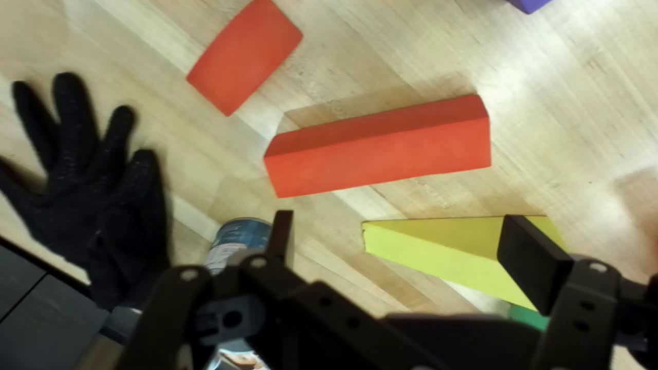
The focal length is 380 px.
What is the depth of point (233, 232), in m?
0.334
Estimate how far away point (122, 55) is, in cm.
27.2
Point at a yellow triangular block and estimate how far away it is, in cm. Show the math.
Pixel: (446, 247)
Edges: (444, 279), (466, 217)
Apparent size = √((466 − 444)² + (279 − 217)²) = 66 px
Physical size ≈ 5.3 cm
Depth = focal length × physical size / apparent size = 380 × 5.3 / 66 = 30.5 cm
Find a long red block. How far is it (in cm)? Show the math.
Pixel: (425, 139)
Edges: (266, 166), (489, 129)
Apparent size = √((489 − 266)² + (166 − 129)²) = 226 px
Physical size ≈ 14.5 cm
Depth = focal length × physical size / apparent size = 380 × 14.5 / 226 = 24.4 cm
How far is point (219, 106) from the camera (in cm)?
25.0
